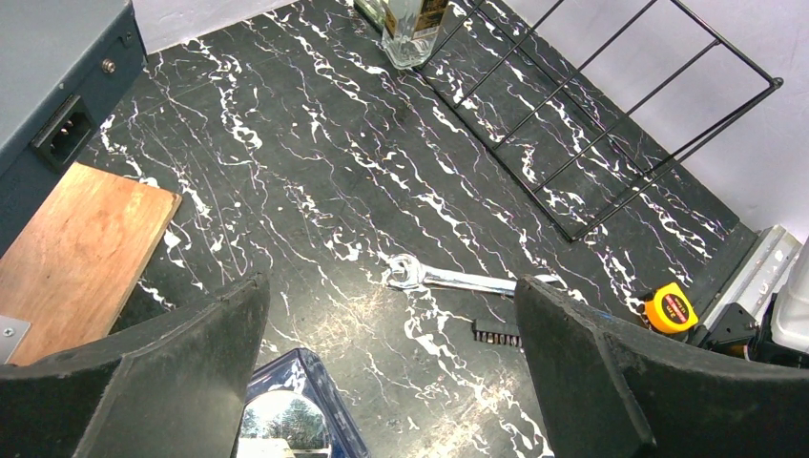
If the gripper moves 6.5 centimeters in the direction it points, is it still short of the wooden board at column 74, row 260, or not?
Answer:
Yes
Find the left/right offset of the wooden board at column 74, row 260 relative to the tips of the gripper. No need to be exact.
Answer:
0.32 meters left
